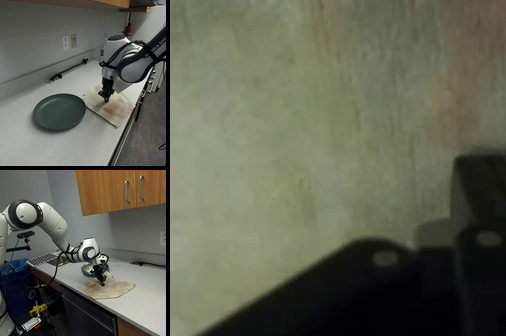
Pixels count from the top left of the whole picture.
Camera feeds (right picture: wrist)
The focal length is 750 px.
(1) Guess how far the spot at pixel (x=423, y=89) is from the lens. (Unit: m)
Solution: 0.165
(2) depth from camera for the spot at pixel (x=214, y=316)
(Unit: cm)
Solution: 20.6
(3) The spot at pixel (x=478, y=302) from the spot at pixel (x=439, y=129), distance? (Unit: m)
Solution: 0.071
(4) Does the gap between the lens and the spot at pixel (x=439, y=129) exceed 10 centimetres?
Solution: yes
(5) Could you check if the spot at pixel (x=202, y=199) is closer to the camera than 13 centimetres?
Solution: no
